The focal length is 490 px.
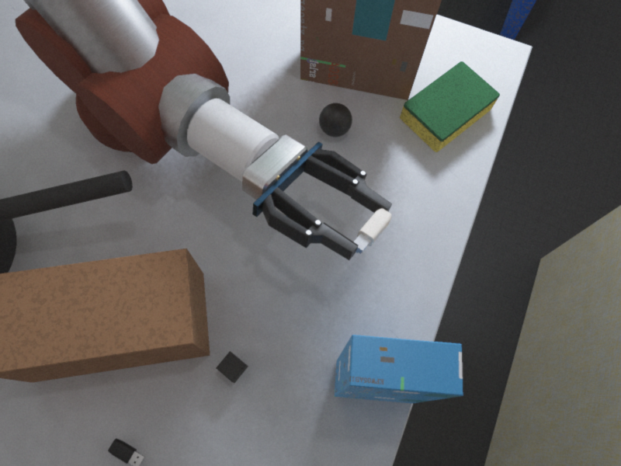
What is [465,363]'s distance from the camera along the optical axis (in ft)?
3.89

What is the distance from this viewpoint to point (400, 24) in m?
0.55

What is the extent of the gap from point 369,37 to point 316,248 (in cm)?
25.7

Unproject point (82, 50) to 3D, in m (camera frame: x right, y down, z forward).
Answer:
(-0.216, -0.173, 0.468)

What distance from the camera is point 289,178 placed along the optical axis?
1.603 feet

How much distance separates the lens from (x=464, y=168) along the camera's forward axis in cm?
63.9

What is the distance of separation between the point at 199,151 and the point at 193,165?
0.438 ft

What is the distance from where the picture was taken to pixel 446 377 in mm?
370

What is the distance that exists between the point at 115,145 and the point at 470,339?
0.94 metres

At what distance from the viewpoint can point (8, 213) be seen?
1.645 ft

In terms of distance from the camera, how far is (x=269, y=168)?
47.6cm

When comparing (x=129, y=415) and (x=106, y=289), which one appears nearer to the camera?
(x=106, y=289)

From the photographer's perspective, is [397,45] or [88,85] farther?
[397,45]

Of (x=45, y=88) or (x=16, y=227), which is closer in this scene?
(x=16, y=227)

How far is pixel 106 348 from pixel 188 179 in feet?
0.80

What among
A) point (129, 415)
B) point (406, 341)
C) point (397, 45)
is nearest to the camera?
point (406, 341)

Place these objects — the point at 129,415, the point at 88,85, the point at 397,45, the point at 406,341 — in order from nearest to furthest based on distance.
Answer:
the point at 406,341
the point at 88,85
the point at 129,415
the point at 397,45

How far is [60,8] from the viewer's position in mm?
443

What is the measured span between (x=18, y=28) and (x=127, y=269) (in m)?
0.27

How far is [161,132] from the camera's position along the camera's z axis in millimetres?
500

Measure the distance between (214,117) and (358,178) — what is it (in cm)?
15.4

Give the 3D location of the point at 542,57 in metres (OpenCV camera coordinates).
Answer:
(0.710, -0.535, 1.511)

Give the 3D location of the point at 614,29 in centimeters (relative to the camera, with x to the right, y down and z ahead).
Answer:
(95.6, -63.8, 155.5)
